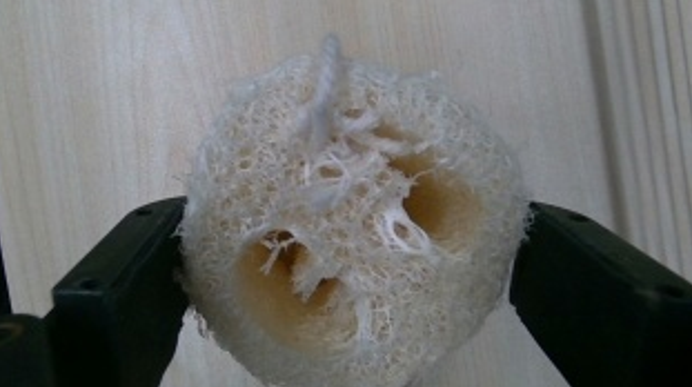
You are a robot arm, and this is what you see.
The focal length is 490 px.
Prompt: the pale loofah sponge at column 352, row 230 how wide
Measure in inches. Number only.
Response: 2.0

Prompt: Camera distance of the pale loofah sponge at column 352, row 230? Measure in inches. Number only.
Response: 2.8

